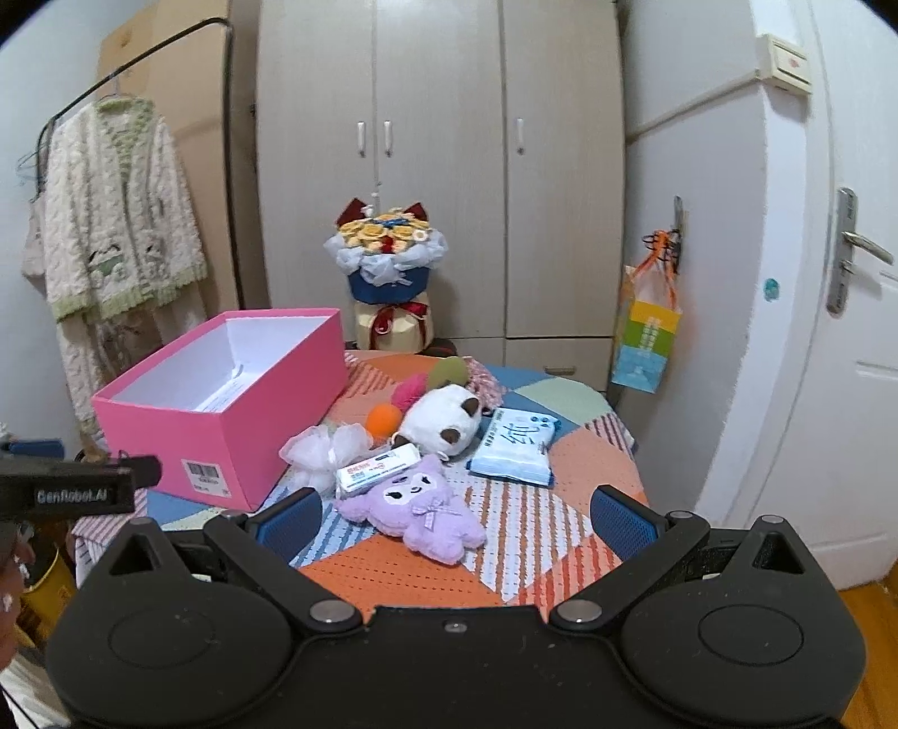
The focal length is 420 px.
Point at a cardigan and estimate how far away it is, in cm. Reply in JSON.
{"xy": [119, 236], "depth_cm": 79.6}
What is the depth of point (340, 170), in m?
0.994
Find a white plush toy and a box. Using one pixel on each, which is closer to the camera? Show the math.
White plush toy: pixel (441, 424), depth: about 40.5 cm
Box: pixel (229, 363), depth: about 58.7 cm
Depths: 40.5 < 58.7
Closer: white plush toy
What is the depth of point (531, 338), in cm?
123.3
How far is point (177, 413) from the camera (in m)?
0.300
